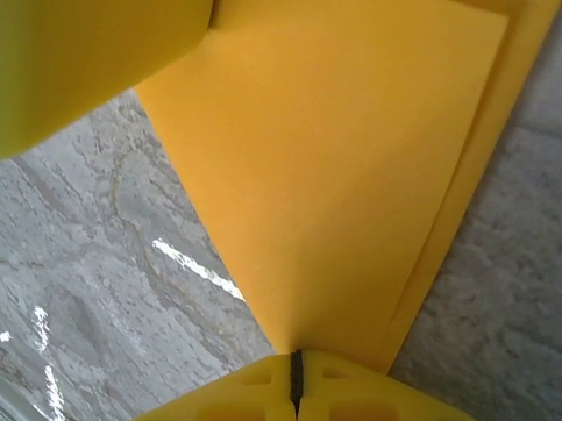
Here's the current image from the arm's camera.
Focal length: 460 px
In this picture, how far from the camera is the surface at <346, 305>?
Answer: approx. 3.2 inches
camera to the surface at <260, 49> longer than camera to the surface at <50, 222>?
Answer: no
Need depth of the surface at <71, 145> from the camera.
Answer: approx. 4.3 inches
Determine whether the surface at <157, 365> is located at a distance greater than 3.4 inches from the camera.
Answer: yes
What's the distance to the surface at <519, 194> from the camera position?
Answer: approx. 2.4 inches
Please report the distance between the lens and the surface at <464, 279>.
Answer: approx. 2.7 inches
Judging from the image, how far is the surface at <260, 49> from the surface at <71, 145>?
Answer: approx. 2.4 inches
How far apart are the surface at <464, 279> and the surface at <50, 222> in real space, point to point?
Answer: approx. 4.4 inches
